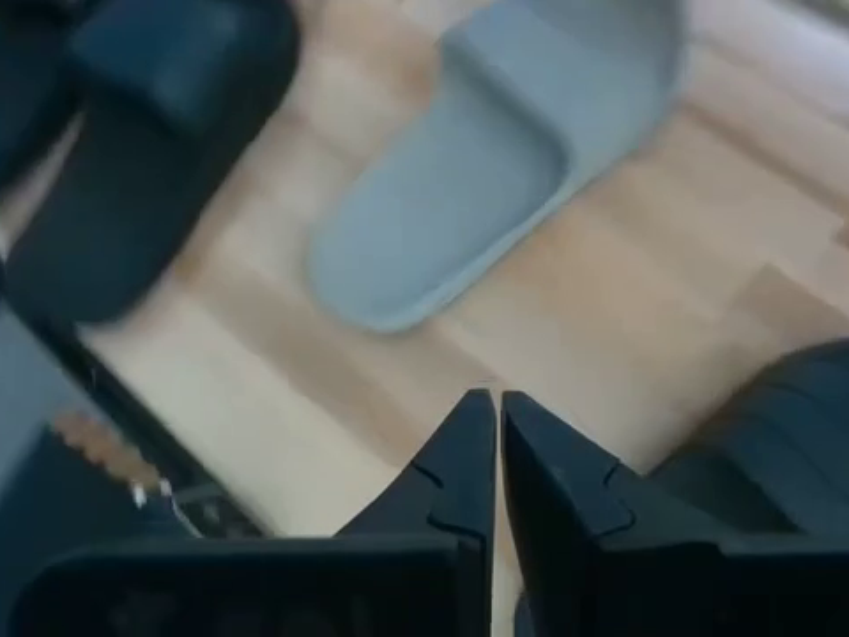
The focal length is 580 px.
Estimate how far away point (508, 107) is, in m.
0.290
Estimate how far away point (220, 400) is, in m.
0.325
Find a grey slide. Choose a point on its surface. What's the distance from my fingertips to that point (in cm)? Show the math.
Where the fingertips would meet: pixel (511, 416), depth ≈ 10.9 cm
Grey slide: pixel (503, 151), depth ≈ 30.7 cm
Ahead = object depth − fingertip depth = 30.7 − 10.9 = 19.8 cm
Right of the fingertips ≈ 1.5 cm
Down from the fingertips ≈ -10.8 cm
Distance = √(ahead² + right² + down²) = √(19.8² + 1.5² + (-10.8)²) = 22.6 cm
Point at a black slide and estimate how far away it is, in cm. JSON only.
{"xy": [830, 434], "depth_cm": 22.8}
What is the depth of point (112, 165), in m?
0.336
